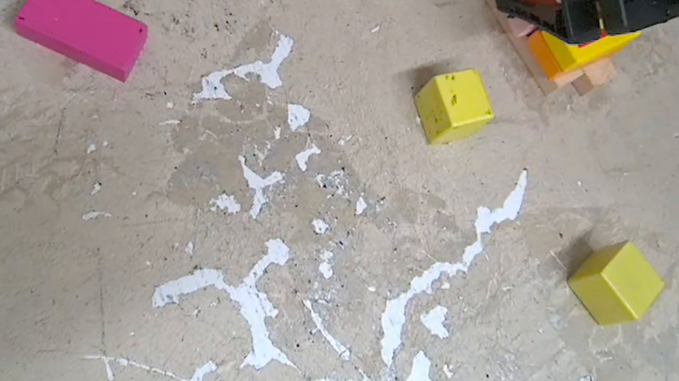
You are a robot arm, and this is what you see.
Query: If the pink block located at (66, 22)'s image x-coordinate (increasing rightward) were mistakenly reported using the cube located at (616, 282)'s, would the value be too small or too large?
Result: Too large
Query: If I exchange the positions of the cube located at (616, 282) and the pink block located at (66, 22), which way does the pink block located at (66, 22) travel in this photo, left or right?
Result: Right
